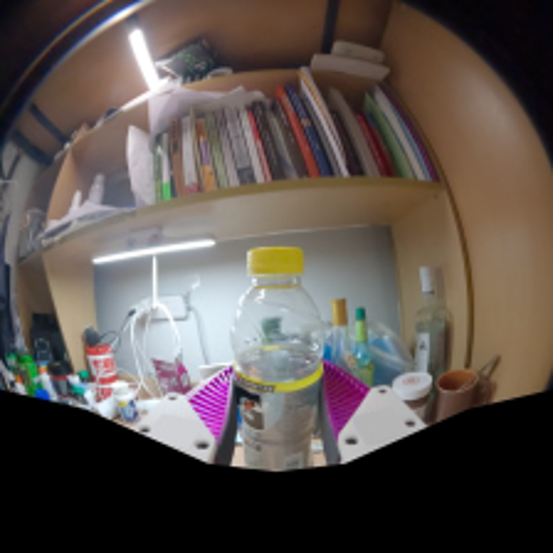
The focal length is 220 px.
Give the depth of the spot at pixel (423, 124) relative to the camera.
31.4 cm
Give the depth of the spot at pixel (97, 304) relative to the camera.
62.8 cm
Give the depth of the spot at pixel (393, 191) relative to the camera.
34.1 cm
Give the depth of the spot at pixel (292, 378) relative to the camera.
9.9 cm
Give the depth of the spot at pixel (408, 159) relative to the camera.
34.5 cm
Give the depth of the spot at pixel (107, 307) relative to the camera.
63.4 cm
